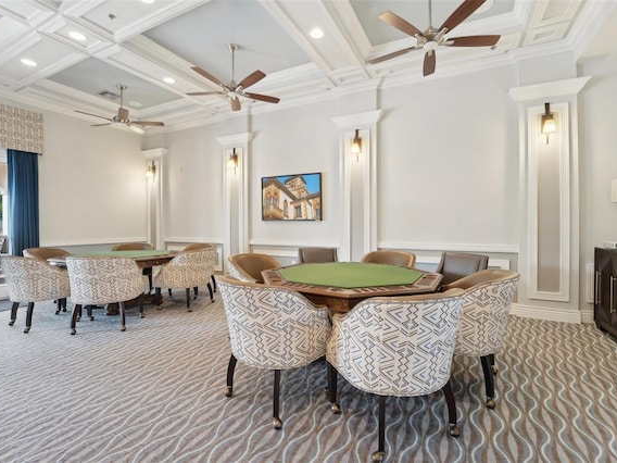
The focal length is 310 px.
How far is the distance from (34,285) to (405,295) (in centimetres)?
413

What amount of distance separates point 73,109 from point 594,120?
8.30 meters

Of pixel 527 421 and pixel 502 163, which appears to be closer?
pixel 527 421

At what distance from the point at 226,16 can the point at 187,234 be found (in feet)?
14.7

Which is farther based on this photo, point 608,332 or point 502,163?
point 502,163

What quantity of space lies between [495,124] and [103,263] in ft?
17.0

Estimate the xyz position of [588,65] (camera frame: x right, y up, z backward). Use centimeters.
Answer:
(339, 201, -363)

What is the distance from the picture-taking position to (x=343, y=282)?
90.4 inches

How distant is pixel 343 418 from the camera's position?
193 cm

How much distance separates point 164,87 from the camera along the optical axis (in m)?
5.15

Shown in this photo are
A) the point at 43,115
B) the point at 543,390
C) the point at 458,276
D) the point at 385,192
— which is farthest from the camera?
the point at 43,115

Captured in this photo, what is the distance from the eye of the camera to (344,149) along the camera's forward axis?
16.2ft

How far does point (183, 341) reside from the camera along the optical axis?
10.6 ft

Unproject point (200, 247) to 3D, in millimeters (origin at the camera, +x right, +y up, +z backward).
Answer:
(-1782, -262, -5135)

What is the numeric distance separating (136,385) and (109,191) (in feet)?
18.1

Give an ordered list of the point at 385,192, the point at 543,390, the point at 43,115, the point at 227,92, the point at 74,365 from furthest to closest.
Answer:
the point at 43,115 > the point at 385,192 > the point at 227,92 > the point at 74,365 > the point at 543,390

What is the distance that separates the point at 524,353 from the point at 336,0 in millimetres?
3949

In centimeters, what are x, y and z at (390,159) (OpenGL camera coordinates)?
(128, 112, -472)

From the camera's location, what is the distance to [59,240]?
232 inches

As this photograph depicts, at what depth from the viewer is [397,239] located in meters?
4.70

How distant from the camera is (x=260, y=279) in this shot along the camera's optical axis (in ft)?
10.6

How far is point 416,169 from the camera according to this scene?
4.55m

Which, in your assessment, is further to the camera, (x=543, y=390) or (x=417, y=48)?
(x=417, y=48)
